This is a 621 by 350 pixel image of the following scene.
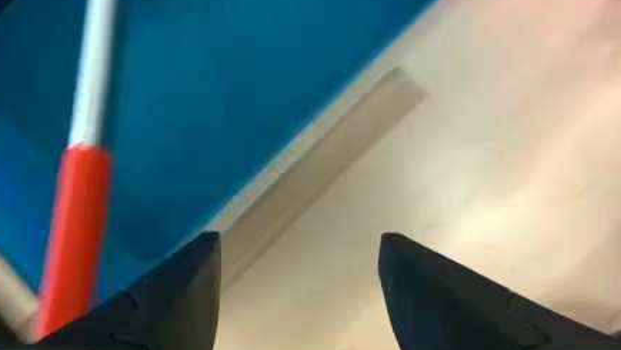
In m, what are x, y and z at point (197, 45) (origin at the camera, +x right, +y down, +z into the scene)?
(-0.061, -0.070, 0.243)

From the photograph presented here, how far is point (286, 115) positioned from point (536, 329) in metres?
0.189

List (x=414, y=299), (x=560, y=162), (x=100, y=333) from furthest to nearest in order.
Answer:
(x=560, y=162) → (x=414, y=299) → (x=100, y=333)

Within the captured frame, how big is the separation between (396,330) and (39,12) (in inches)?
10.04

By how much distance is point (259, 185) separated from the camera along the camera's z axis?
245 millimetres

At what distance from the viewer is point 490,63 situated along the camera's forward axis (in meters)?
0.242

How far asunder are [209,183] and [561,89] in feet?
0.603

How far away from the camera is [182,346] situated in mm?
72

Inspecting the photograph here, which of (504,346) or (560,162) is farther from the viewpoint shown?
(560,162)

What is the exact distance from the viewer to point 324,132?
0.801ft

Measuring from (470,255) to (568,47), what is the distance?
0.371ft

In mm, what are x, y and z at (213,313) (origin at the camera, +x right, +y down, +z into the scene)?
(-20, 28, 94)

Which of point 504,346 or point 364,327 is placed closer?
point 504,346

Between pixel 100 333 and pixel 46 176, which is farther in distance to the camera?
pixel 46 176

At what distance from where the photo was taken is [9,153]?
0.235 metres

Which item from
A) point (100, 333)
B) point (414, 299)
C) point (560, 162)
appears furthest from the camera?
point (560, 162)

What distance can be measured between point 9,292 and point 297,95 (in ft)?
0.652

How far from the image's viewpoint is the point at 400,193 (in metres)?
0.244

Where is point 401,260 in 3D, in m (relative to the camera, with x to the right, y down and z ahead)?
(0.018, 0.017, 0.095)

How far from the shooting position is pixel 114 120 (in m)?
0.227

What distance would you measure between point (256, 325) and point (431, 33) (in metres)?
0.177

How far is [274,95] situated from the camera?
9.55 inches

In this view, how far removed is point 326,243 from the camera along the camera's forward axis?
24.5cm
